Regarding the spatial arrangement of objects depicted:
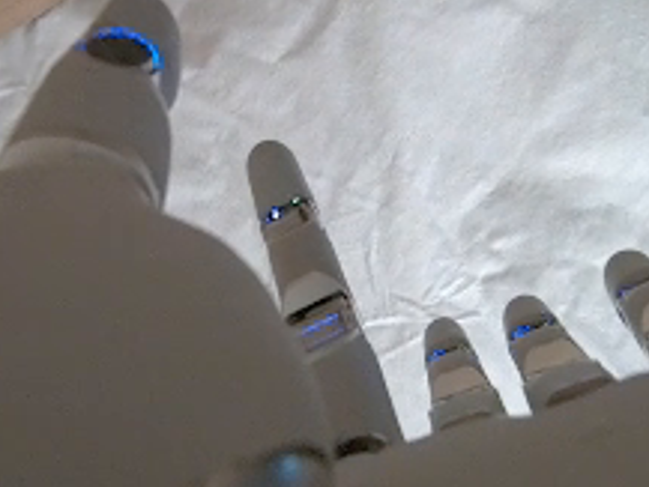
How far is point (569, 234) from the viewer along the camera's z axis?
0.486 metres

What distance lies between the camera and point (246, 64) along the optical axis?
474 millimetres

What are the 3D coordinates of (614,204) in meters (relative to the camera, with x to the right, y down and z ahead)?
(0.205, -0.025, 0.483)

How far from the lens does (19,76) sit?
19.26 inches

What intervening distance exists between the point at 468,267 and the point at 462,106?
0.106 metres

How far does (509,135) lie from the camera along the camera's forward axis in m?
0.476

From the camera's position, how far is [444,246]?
0.487 metres

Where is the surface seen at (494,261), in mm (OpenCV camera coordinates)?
(123, 12, 488)

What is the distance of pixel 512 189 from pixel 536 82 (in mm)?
70

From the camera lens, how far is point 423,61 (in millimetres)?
467

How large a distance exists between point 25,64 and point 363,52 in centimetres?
25.2

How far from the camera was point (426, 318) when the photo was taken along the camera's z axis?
493 mm

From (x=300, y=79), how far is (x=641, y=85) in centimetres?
23.5

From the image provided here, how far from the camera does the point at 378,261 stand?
1.605 feet

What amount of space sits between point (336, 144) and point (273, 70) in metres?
0.066

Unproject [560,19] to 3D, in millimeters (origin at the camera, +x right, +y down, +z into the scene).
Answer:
(160, -141, 465)

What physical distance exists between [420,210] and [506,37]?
4.88 inches

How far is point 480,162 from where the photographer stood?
0.479 m
